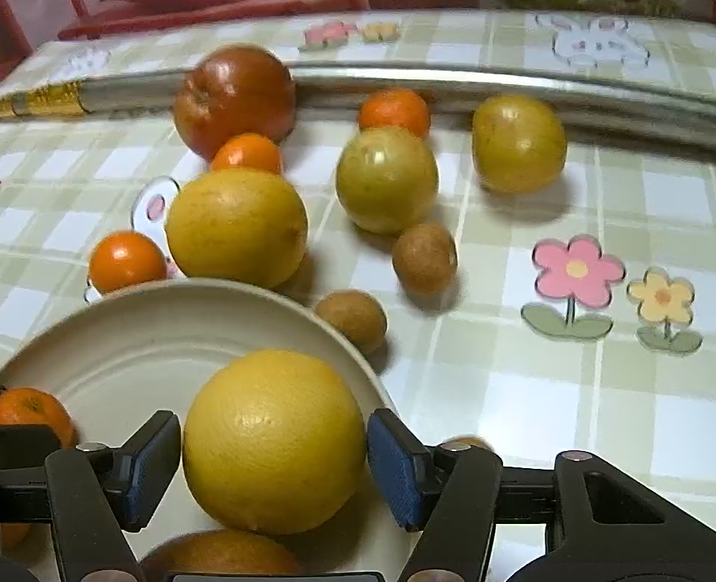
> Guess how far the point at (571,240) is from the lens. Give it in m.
about 0.237 metres
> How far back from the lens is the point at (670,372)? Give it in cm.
about 19.0 centimetres
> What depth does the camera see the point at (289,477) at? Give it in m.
about 0.123 metres
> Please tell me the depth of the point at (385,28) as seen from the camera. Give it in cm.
about 39.3 centimetres
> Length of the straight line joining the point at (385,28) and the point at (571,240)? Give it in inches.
about 9.7 inches
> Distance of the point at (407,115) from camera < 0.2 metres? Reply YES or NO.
NO
